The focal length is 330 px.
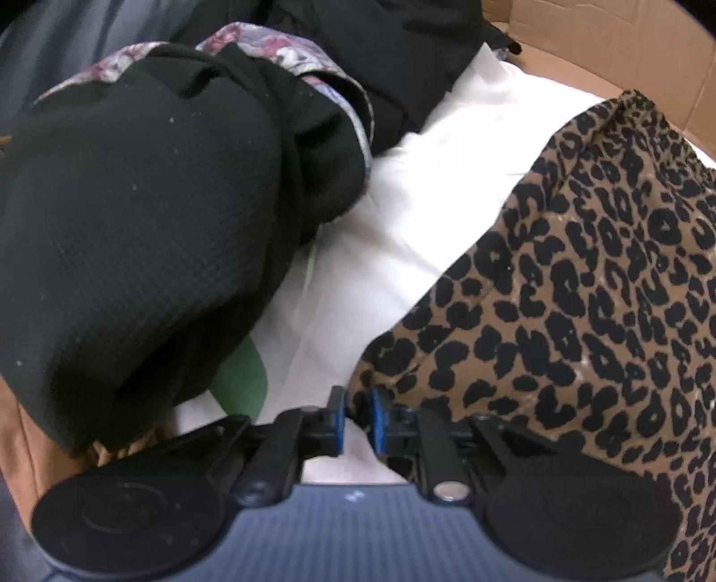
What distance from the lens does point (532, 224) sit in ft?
0.613

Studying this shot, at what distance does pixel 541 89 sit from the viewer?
0.212 m

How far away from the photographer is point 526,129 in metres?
0.210

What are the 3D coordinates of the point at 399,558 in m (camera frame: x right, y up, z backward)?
(0.007, -0.040, -0.041)

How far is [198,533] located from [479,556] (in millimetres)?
47

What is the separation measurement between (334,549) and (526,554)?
0.104 ft

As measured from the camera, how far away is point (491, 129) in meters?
0.217

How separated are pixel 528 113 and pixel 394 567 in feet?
0.956

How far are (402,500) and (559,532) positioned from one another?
0.031m

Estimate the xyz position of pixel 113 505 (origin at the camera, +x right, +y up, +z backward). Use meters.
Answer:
(-0.048, -0.040, -0.043)

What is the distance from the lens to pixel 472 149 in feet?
0.712

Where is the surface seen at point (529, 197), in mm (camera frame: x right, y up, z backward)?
(108, 66, -182)

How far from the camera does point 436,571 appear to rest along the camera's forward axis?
37 mm

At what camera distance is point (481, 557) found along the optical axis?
3.9cm

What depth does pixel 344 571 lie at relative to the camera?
0.038 metres

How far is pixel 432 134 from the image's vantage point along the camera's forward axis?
22.4 centimetres
